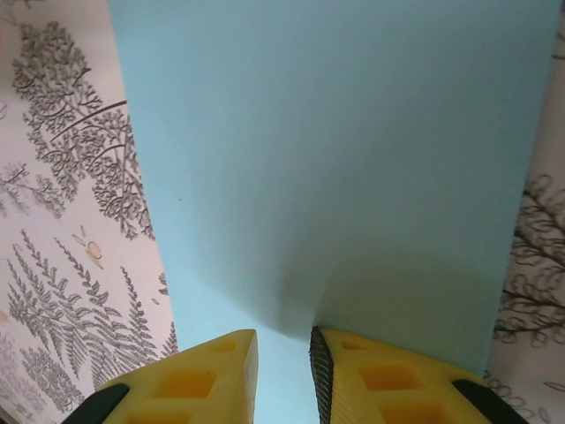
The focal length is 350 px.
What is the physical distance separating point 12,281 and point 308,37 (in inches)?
8.44

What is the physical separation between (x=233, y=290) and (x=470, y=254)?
0.211 feet

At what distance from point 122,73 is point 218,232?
51 mm

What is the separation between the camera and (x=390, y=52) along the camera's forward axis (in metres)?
0.06

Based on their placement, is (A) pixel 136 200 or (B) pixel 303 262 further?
(A) pixel 136 200

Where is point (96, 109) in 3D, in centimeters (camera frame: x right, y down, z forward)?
(-5.7, -3.1, 10.4)

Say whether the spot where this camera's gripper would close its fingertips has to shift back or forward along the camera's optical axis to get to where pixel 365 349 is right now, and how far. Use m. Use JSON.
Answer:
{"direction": "back", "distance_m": 0.018}

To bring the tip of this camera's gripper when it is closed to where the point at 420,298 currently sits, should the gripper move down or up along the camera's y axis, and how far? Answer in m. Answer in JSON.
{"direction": "up", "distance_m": 0.017}

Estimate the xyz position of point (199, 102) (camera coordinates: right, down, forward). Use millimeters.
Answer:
(-21, -27, 84)

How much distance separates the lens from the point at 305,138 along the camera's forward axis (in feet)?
0.24

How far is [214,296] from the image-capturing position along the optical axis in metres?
0.11

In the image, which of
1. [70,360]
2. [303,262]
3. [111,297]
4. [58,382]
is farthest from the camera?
[58,382]

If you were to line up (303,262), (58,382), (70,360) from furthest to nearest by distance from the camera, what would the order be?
(58,382) → (70,360) → (303,262)

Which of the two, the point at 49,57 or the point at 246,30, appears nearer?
the point at 246,30

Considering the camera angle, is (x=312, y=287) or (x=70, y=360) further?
(x=70, y=360)

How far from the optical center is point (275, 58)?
0.07 meters

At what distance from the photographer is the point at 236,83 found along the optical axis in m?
0.08

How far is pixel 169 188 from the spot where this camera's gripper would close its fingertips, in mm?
55

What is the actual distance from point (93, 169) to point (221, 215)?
55 millimetres

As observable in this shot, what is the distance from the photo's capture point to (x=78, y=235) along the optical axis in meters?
0.14

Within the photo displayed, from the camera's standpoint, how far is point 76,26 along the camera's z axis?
9.6cm

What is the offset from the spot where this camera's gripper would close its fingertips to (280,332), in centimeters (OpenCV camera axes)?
(-0.3, -0.1, 0.5)

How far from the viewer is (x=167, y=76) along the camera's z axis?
8.6cm

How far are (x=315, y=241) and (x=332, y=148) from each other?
2.3 cm

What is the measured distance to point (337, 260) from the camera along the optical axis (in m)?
0.08

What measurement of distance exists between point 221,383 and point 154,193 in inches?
2.46

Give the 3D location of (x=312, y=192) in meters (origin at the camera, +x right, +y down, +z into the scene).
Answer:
(0.006, -0.004, 0.078)
